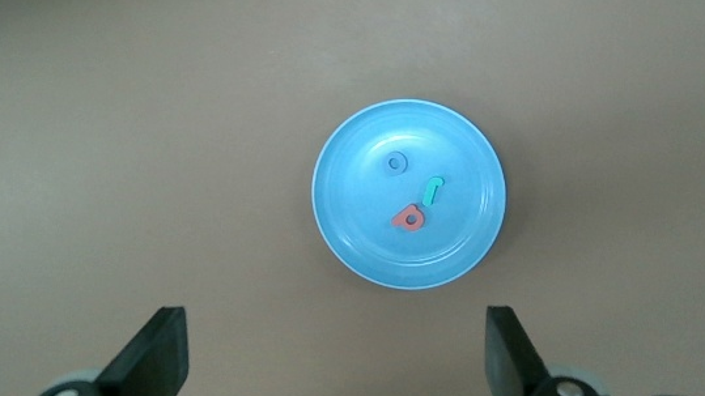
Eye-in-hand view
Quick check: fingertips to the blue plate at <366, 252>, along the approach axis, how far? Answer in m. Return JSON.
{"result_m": 0.367}
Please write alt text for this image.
A robot gripper's open fingers near a blue plate holding three small colored pieces.
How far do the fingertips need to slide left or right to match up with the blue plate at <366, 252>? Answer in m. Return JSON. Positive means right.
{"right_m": 0.006}
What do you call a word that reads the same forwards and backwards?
It's called a palindrome, such as "level".
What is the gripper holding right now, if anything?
Nothing; it's empty.
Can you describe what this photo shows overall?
A round blue plate sits on a plain greyish-brown surface, seen from above. Three small flat pieces lie on it: one blue, one green and one red. Two dark gripper fingers reach in from the bottom edge of the photo.
